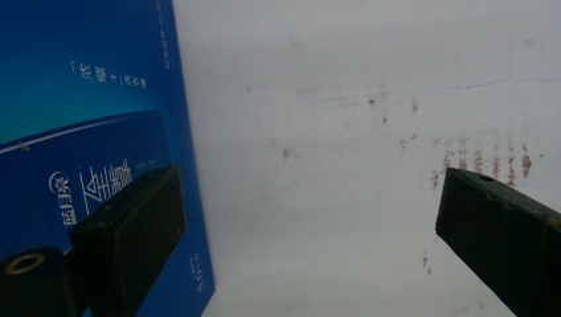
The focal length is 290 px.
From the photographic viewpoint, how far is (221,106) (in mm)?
229

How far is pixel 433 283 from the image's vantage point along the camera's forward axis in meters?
0.238

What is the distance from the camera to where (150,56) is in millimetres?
179

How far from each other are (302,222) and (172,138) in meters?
0.122

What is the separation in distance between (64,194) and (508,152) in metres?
0.276

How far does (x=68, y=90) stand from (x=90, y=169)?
3.3 centimetres

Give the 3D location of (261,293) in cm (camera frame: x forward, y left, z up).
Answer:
(25.4, 1.7, -12.0)

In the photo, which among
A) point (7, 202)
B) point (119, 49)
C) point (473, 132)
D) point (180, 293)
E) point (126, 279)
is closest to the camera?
point (126, 279)

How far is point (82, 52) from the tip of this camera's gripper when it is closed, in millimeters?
109

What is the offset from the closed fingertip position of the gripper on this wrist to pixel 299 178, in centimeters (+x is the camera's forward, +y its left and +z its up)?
(11.9, -0.6, -0.9)

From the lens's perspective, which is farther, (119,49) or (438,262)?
(438,262)

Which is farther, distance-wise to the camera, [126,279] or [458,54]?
[458,54]

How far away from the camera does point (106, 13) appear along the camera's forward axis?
5.51 inches

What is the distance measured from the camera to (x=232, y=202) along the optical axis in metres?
0.242

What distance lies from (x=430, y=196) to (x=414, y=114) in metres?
0.066

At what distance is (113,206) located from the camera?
6.8 cm

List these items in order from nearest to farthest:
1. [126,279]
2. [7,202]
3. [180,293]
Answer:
[126,279]
[7,202]
[180,293]

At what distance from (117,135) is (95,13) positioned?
0.186ft

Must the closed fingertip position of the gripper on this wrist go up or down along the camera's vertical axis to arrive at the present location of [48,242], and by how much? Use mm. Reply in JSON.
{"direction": "down", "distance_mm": 22}

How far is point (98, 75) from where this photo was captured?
0.131 meters

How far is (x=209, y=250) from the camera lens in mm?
251

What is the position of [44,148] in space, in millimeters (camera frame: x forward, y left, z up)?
(101, 84, 4)

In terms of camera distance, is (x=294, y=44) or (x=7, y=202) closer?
(x=7, y=202)

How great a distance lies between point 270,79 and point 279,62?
0.048 feet

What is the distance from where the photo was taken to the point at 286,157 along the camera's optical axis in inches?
9.10

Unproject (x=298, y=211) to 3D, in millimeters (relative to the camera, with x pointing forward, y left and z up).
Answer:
(238, -14, -44)

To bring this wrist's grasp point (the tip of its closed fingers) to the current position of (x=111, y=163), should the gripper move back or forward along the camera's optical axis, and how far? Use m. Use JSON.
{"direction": "forward", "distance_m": 0.022}
